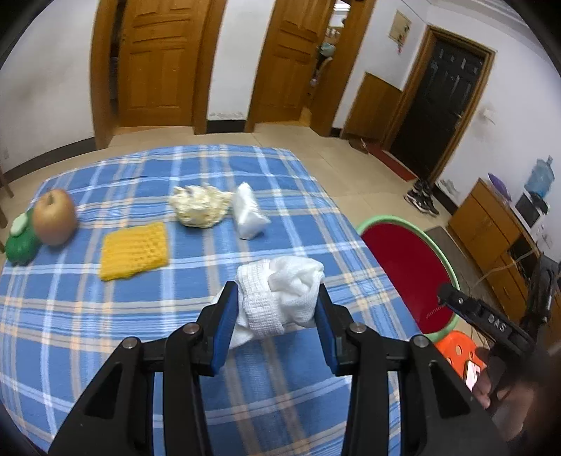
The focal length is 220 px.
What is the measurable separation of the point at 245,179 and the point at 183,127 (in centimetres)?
179.1

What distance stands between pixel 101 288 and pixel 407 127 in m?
3.138

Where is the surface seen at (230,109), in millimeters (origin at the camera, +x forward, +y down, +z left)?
(1587, -1032, 404)

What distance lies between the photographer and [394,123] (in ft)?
7.460

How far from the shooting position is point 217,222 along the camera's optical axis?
25.6 cm

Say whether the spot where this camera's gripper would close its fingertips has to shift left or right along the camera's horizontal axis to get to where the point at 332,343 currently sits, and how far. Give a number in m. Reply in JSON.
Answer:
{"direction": "right", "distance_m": 0.020}

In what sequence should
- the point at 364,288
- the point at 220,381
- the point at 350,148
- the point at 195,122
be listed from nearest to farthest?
the point at 220,381 < the point at 364,288 < the point at 195,122 < the point at 350,148

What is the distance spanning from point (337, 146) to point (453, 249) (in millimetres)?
1523

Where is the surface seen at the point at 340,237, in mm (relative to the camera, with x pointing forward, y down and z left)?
(290, 8, -87)

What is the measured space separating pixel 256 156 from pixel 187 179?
0.141 m

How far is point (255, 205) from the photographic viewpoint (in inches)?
9.85

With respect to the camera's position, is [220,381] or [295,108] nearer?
[220,381]

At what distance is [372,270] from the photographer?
259 millimetres

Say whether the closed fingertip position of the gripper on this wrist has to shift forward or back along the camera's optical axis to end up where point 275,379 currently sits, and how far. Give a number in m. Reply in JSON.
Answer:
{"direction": "forward", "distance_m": 0.020}

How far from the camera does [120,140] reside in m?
1.359

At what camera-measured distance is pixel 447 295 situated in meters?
0.172

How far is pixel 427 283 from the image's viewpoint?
0.368m

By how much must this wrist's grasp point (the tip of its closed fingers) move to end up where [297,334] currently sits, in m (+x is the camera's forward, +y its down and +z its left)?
(0.054, 0.060, -0.018)

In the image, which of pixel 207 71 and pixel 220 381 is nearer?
pixel 220 381

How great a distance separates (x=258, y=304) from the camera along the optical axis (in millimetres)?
108

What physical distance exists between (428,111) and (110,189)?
301.6 cm

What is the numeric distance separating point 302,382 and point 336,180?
156.0 cm

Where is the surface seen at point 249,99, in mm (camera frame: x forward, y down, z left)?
(1577, -1127, 242)

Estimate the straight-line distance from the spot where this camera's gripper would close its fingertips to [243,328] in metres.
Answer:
0.033

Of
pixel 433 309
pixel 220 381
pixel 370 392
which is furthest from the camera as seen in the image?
pixel 433 309

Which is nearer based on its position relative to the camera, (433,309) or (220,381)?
(220,381)

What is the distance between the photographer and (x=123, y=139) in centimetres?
138.9
